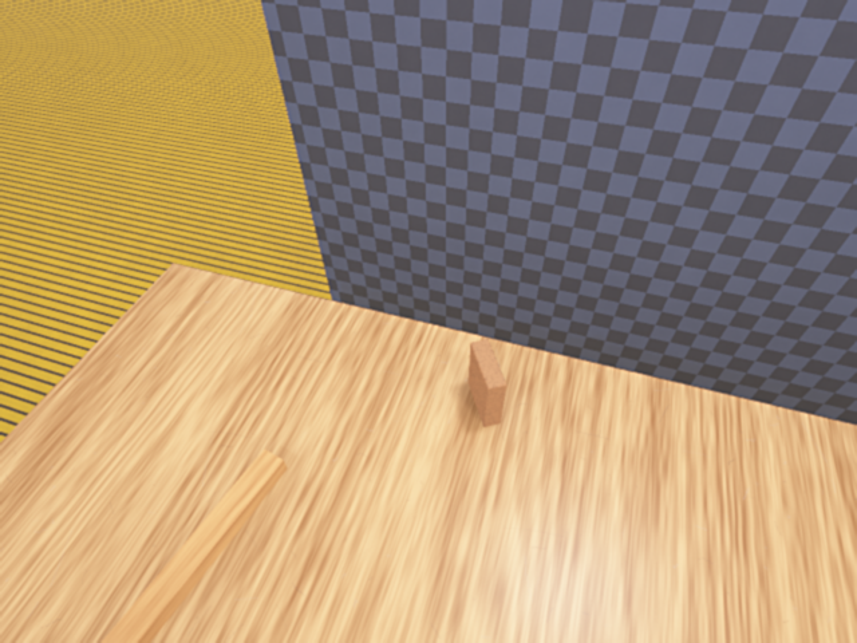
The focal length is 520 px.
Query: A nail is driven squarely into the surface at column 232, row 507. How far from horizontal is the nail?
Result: 90 deg.
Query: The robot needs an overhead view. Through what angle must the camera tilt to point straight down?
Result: 41 deg.
